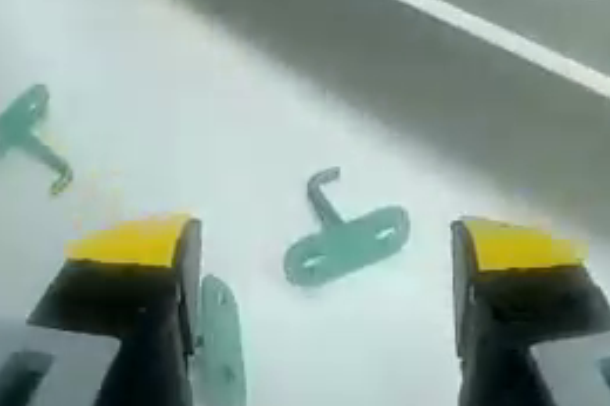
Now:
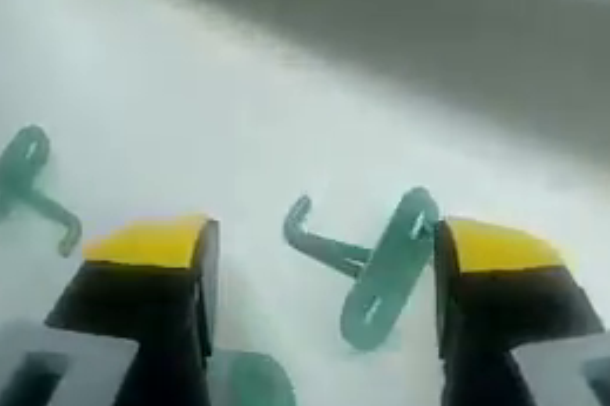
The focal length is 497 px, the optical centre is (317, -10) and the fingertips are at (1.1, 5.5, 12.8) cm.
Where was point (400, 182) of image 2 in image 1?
[377, 197]
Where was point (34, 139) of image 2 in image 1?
[37, 96]
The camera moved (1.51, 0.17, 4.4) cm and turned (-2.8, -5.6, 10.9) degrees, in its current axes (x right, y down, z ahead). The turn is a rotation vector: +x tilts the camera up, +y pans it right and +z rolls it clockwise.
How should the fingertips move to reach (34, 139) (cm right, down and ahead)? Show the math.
Match in image 1: (37, 96)
Lens distortion: too large to triangulate
Estimated depth ≈ 17.1 cm
Right of the camera ≈ -11.5 cm
Down from the camera ≈ 6.1 cm
From the fingertips = (right, down, depth) − fingertips = (-11.5, 6.1, 17.1) − (1.1, 5.5, 12.8) = (-12.6, 0.6, 4.3) cm
Would the fingertips close on that exact spot? no
